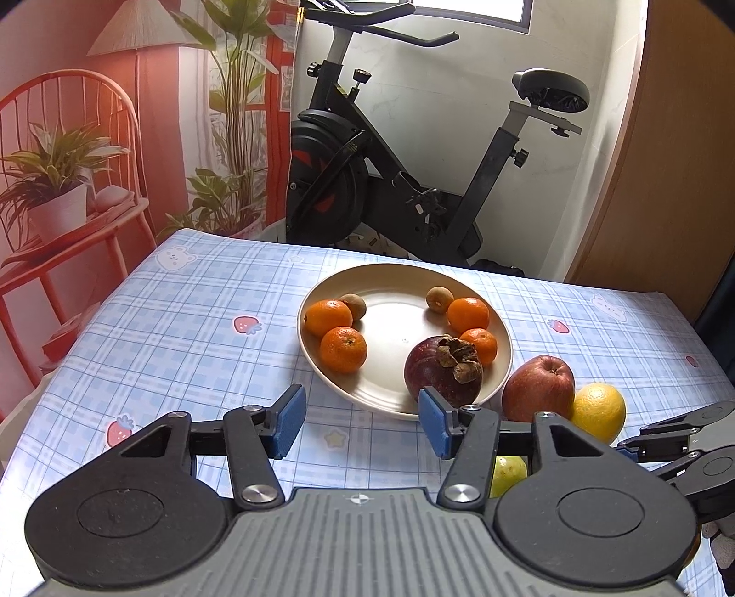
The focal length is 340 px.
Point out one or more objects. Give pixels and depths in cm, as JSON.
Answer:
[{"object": "mangosteen", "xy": [443, 376], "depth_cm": 22.6}]

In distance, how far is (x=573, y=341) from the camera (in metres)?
0.34

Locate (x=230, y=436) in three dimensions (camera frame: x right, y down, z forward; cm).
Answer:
(-3.5, 3.4, 8.2)

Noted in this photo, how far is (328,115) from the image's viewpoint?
96.1cm

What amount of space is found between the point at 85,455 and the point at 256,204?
0.91 m

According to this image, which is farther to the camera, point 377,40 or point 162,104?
point 377,40

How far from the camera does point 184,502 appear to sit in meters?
0.05

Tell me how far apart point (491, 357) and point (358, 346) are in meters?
0.12

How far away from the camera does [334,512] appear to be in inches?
2.15

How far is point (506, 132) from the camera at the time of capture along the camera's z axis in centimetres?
75.4

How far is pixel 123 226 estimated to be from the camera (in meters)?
0.61

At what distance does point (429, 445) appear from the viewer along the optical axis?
23.7 cm

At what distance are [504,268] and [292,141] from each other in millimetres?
901

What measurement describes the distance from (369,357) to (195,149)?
2.374 feet

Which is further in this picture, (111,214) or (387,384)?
(111,214)

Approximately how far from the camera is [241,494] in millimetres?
58

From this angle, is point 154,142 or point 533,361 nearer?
point 533,361

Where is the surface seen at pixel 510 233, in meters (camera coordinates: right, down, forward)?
(0.567, -0.285, 1.187)
